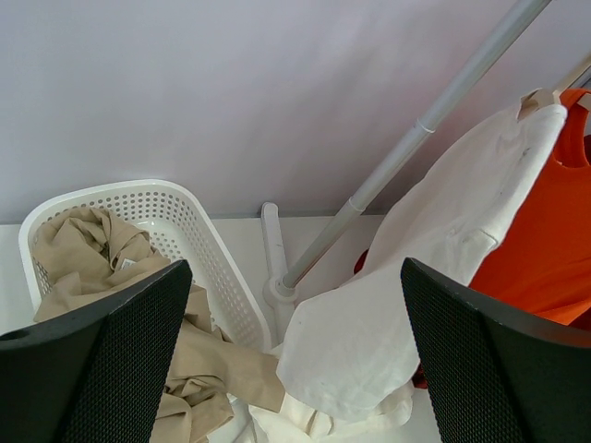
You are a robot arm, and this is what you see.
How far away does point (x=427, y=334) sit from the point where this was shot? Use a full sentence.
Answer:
Point (x=427, y=334) appears at a camera distance of 0.121 m.
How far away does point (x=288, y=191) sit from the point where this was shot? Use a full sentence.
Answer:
Point (x=288, y=191) appears at a camera distance of 0.717 m.
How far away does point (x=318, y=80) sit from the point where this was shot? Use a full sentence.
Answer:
Point (x=318, y=80) appears at a camera distance of 0.527 m.
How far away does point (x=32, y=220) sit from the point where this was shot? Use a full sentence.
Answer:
Point (x=32, y=220) appears at a camera distance of 0.483 m.
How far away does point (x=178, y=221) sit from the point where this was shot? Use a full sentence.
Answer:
Point (x=178, y=221) appears at a camera distance of 0.626 m.
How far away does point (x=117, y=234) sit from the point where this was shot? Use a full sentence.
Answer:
Point (x=117, y=234) appears at a camera distance of 0.530 m.
